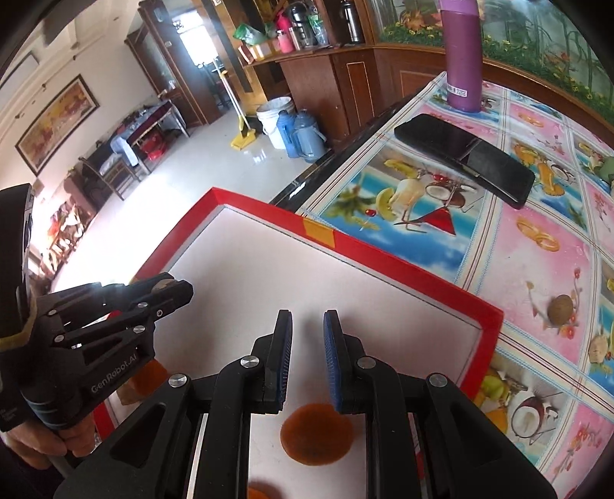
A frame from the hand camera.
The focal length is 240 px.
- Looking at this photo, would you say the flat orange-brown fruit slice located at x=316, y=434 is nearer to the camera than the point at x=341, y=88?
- Yes.
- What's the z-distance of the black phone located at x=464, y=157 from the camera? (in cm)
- About 19.1 centimeters.
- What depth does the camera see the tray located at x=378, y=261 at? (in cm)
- Maybe 13.4 centimeters.
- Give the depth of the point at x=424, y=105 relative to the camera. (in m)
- It's about 0.279 meters away.
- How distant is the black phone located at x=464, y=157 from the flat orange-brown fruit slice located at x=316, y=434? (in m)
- The distance is about 0.262 meters.
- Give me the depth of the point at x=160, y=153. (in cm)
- I'd estimate 289.1 centimeters.
